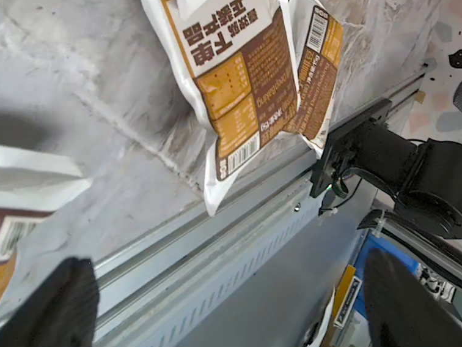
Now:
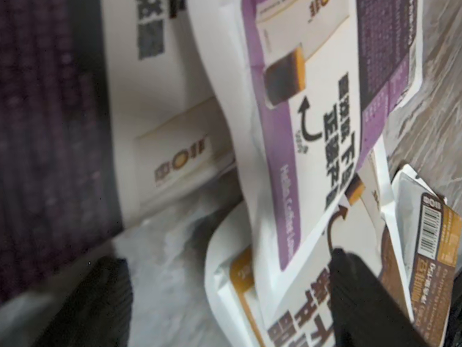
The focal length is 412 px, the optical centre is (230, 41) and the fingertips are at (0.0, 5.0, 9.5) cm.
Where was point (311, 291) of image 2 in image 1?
[216, 15]
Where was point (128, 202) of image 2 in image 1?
out of view
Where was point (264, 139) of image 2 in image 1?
out of view
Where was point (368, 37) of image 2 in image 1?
out of view
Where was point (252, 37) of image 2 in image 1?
out of view
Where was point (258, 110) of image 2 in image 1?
out of view
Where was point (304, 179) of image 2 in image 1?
out of view
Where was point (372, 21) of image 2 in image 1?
out of view
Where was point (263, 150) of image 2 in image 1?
out of view
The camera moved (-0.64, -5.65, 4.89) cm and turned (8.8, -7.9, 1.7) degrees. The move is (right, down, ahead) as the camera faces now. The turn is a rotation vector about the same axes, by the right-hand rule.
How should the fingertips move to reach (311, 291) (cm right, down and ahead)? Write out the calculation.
Same point in image 1: (216, 15)
Lens distortion: small, but non-square pixels can throw off triangulation
Estimated depth: about 12.9 cm
Right of the camera: about 2.6 cm
Down from the camera: about 7.3 cm
Offset = (right, down, depth) - fingertips = (2.6, 7.3, 12.9) - (0.0, 5.0, 9.5) = (2.6, 2.3, 3.4) cm
If I closed now, would that point be between the fingertips? no
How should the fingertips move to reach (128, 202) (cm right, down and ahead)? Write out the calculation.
Same point in image 1: out of view, so can't triangulate
Estimated depth: about 8.0 cm
Right of the camera: about -2.0 cm
Down from the camera: about 2.9 cm
Offset = (right, down, depth) - fingertips = (-2.0, 2.9, 8.0) - (0.0, 5.0, 9.5) = (-2.0, -2.1, -1.5) cm
If I closed now, would that point be between the fingertips? no
